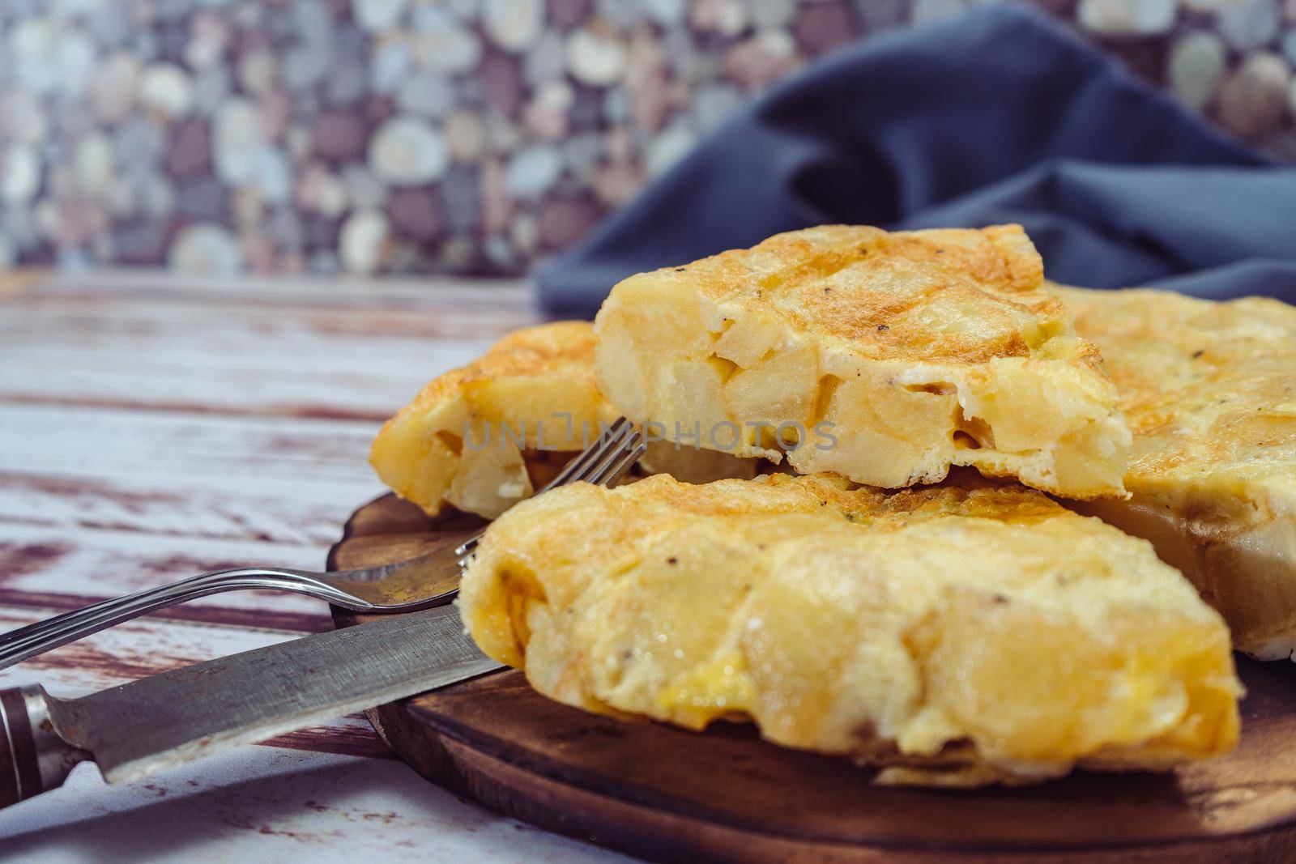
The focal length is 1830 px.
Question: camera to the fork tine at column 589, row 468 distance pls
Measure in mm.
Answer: 348

